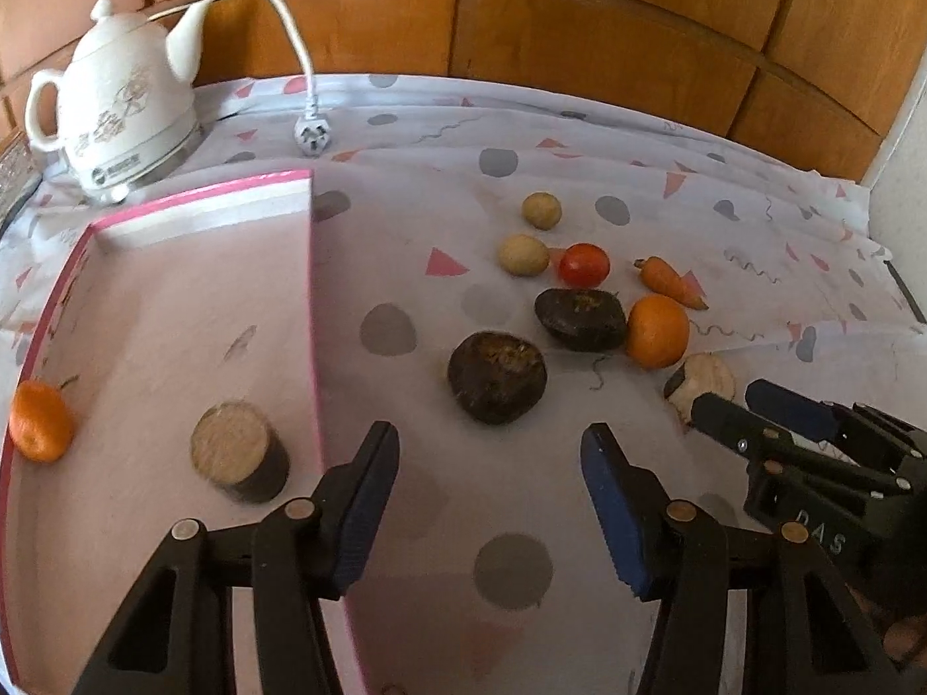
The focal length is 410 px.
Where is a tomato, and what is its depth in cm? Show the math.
Pixel: (583, 265)
Endpoints: (555, 265), (610, 265)
Size in pixels = 610 - 555 = 55 px
Actual size ≈ 3.3 cm
Distance from the camera = focal length · actual size / size in pixels = 410 · 3.3 / 55 = 24.6 cm
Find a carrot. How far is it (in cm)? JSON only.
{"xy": [669, 280], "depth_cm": 25.0}
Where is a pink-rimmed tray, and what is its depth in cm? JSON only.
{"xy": [162, 285], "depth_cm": 18.9}
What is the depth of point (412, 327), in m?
0.199
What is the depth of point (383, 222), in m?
0.249
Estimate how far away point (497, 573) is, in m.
0.134
